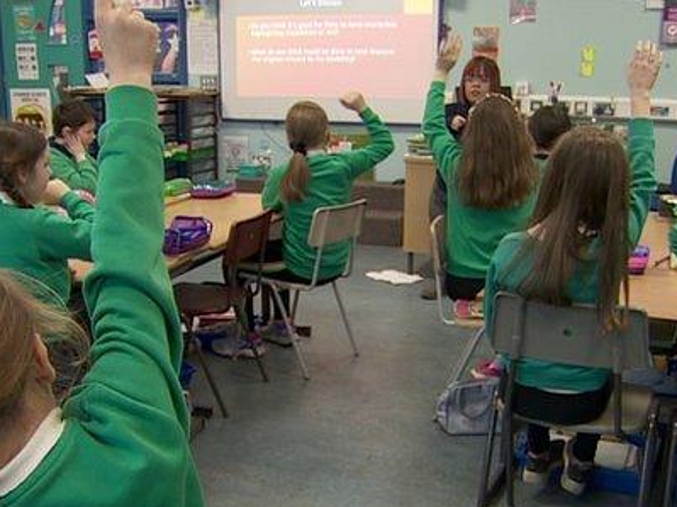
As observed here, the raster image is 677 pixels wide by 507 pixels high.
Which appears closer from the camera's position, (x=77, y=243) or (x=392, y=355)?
(x=77, y=243)

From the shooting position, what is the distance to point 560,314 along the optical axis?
7.44ft

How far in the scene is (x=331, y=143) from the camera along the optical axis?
14.5 ft

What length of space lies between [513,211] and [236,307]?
1250 mm

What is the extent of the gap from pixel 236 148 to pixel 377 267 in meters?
2.04

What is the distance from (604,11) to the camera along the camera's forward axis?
5998mm

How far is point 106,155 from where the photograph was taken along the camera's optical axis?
1.18 m

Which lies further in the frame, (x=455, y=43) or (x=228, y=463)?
(x=455, y=43)

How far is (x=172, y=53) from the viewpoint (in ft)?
23.6

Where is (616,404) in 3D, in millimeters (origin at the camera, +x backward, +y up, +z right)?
(-2320, -420, 770)

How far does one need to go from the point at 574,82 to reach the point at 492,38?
2.20 ft

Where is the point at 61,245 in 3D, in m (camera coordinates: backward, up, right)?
(-2.63, 0.02, -0.86)

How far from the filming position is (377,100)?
6.62 metres

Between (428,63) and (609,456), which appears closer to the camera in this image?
(609,456)

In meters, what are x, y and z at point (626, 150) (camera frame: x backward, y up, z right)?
(-2.50, 0.30, 0.85)

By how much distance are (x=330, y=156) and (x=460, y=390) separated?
4.14ft

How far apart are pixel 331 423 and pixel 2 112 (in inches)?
228

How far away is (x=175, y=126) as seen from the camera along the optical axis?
22.7ft

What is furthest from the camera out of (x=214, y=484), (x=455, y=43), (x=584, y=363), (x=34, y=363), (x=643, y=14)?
(x=643, y=14)

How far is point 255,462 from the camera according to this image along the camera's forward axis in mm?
3041

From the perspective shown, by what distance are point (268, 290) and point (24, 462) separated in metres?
3.32

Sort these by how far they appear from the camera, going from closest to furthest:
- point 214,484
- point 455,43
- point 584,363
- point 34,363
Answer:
1. point 34,363
2. point 584,363
3. point 214,484
4. point 455,43

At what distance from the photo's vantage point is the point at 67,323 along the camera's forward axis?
102 cm
